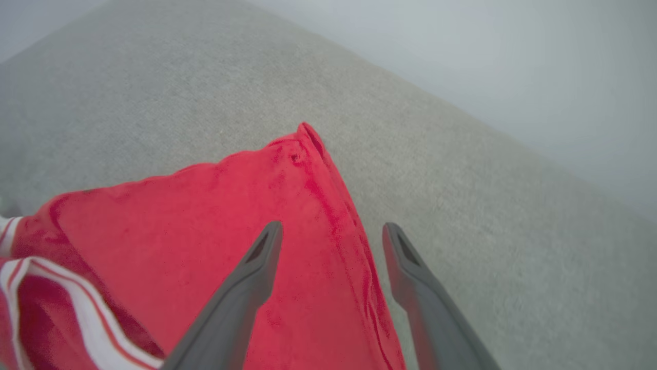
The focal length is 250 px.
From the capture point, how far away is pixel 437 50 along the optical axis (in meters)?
0.38

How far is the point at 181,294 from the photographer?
174 mm

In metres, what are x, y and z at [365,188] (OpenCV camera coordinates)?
(0.034, 0.004, 0.221)

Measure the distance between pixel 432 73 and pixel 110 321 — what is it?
0.48 m

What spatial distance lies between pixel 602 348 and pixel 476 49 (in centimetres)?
35.0

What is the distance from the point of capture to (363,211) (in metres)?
0.21

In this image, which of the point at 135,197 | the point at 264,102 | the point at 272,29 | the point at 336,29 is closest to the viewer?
the point at 135,197

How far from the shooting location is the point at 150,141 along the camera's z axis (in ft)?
0.80

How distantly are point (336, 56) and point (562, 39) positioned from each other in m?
0.26

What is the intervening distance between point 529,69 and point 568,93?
5.8 centimetres

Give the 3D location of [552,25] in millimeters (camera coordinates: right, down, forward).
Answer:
(257, -181, 278)

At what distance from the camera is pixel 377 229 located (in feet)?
0.67

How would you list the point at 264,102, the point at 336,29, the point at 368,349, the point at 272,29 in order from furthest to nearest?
the point at 336,29
the point at 272,29
the point at 264,102
the point at 368,349

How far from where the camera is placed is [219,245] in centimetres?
19.0

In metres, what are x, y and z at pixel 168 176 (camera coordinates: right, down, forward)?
(-0.138, -0.007, 0.220)

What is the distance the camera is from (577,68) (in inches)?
11.51

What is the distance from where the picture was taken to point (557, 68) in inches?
11.98

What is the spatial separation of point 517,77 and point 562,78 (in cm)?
5.0

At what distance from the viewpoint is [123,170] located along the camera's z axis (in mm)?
230

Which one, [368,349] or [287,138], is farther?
[287,138]

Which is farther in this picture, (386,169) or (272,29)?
(272,29)

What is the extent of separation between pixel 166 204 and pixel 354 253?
15.6cm
